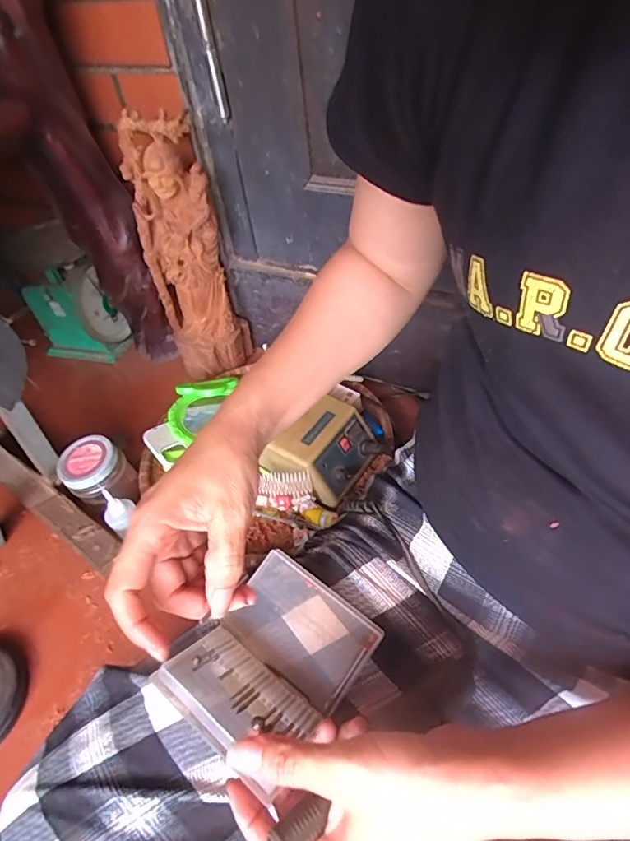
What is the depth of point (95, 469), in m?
0.573
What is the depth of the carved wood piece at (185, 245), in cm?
66.7
